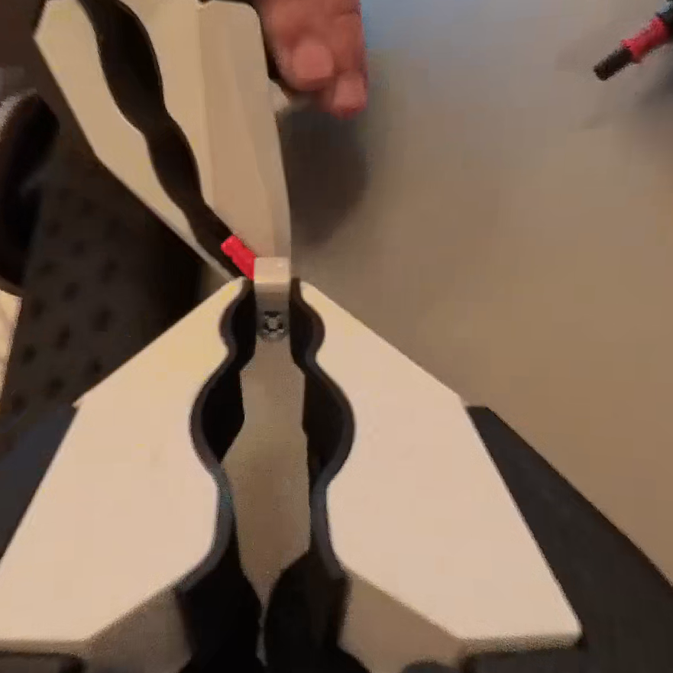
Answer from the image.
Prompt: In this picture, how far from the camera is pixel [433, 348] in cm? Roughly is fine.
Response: 16 cm

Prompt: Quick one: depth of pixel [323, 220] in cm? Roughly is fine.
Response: 21 cm

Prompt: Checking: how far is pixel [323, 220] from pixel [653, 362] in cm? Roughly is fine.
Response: 11 cm

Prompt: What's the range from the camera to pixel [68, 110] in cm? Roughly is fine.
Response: 17 cm

